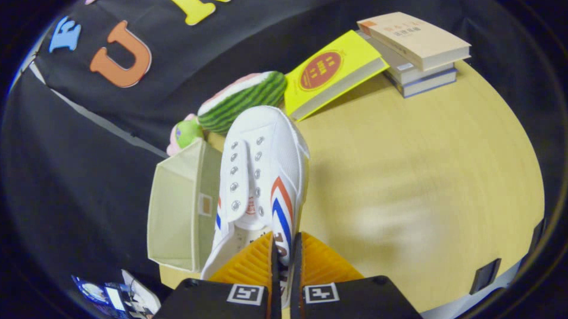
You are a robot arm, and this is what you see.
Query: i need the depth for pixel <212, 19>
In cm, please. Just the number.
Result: 28.0
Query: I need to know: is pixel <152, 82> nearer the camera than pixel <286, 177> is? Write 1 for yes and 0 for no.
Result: 0
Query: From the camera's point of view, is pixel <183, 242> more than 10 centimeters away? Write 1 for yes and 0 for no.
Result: 1
